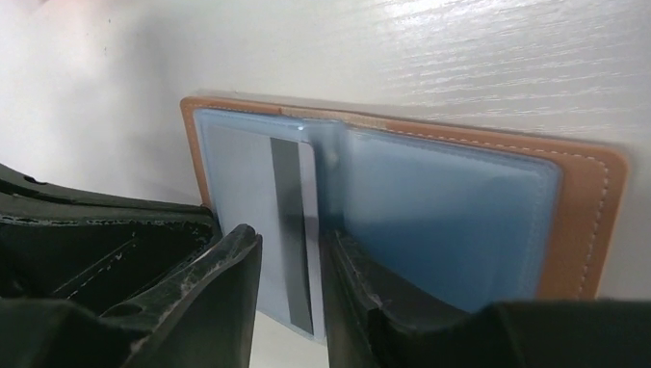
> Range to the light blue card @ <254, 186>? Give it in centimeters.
16
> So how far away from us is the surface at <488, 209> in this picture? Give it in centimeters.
12
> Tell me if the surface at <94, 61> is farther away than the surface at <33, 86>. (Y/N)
N
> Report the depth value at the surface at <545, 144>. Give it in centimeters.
11
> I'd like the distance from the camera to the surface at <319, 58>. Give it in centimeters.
14
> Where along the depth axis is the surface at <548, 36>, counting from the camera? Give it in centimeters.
10
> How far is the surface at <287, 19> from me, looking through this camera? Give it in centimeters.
14
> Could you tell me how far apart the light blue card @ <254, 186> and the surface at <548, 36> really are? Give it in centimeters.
11
